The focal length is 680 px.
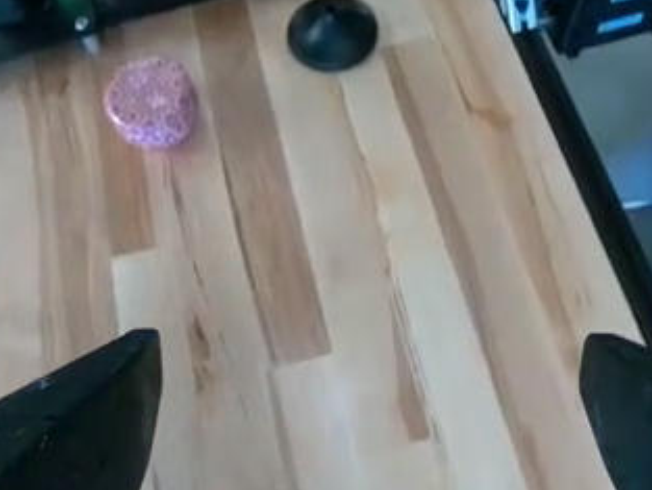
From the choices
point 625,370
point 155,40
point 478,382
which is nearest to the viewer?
point 625,370

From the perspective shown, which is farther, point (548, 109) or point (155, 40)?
point (155, 40)

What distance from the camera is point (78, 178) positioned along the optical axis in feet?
1.667

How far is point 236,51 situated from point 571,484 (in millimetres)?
397

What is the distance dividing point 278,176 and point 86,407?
0.419m

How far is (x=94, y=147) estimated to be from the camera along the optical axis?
51.8cm

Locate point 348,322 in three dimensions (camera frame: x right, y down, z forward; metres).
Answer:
(0.015, 0.050, 0.440)

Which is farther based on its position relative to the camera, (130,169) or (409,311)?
(130,169)

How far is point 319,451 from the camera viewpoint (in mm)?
407

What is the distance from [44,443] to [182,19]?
54.5 cm

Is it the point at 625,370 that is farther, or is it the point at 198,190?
the point at 198,190

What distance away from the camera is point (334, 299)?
0.448 metres

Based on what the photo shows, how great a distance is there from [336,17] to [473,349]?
269 mm

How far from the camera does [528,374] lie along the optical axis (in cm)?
41.6

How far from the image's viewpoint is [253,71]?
21.06 inches

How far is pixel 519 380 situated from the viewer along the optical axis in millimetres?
415

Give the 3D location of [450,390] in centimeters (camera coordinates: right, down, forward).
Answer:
(7.7, 9.0, 41.6)

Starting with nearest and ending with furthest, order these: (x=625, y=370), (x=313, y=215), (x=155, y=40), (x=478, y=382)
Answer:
1. (x=625, y=370)
2. (x=478, y=382)
3. (x=313, y=215)
4. (x=155, y=40)

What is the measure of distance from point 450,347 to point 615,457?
334 mm

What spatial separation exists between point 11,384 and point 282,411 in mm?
184

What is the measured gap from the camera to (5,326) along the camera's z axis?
46.1 centimetres

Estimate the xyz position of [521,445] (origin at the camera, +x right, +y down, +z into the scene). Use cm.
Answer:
(11.6, 11.8, 39.9)

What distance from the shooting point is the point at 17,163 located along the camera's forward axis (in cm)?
51.9
